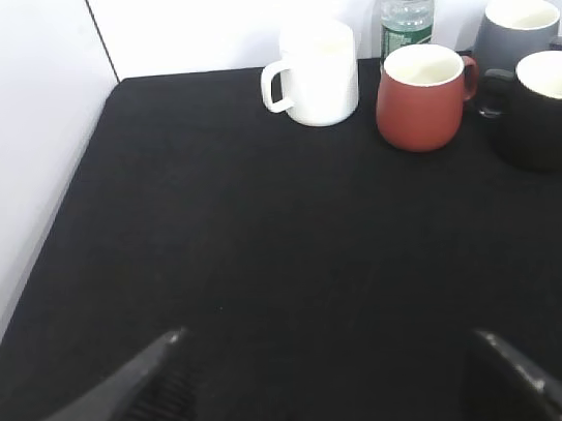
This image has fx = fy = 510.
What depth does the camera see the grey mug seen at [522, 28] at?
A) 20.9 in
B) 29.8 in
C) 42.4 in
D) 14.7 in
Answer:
A) 20.9 in
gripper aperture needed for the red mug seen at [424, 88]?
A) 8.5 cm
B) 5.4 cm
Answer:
A) 8.5 cm
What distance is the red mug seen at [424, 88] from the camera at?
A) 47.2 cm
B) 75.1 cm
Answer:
A) 47.2 cm
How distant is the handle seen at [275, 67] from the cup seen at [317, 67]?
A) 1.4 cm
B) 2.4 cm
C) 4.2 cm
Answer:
C) 4.2 cm
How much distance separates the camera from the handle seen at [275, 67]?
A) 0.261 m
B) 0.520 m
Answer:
B) 0.520 m
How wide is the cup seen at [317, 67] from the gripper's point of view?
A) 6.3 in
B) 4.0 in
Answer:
B) 4.0 in
